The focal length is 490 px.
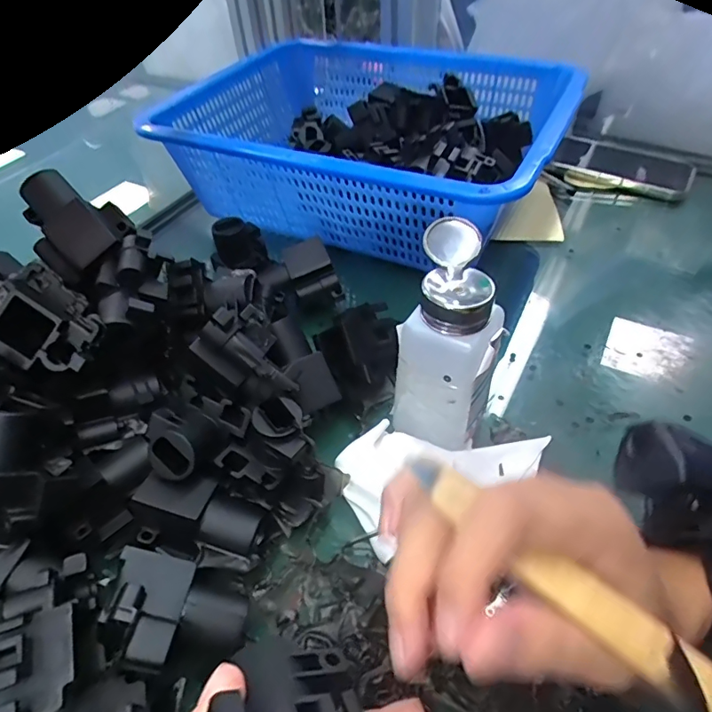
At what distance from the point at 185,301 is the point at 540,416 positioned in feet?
0.893

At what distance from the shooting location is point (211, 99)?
554 millimetres

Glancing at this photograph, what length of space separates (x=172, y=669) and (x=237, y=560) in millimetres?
60

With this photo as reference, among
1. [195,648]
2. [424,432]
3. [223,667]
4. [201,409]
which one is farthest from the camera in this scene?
[424,432]

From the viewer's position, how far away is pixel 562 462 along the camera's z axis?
13.43 inches

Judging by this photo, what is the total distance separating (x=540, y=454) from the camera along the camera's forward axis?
1.130 feet

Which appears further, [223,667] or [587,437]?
[587,437]

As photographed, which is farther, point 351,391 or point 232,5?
point 232,5

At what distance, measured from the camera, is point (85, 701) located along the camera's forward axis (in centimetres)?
23.0

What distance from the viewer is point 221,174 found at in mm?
493

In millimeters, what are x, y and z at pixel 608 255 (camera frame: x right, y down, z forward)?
(354, -141, 692)

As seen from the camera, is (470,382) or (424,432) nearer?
(470,382)

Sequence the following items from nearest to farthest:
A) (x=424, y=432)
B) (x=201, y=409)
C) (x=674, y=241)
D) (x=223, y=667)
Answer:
(x=223, y=667) < (x=201, y=409) < (x=424, y=432) < (x=674, y=241)

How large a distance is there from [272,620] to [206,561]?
0.165 feet

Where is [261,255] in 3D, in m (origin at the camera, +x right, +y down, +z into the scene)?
(-0.088, -0.093, 0.458)

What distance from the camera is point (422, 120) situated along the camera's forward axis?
0.527 meters

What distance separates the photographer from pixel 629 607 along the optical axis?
149mm

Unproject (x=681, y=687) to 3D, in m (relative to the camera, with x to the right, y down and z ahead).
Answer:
(0.089, 0.091, 0.136)

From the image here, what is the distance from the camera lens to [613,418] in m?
0.362

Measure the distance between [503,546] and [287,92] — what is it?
2.174ft

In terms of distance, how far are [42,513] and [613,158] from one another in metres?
0.761

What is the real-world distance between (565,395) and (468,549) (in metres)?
0.276

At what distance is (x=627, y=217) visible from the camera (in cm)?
61.2
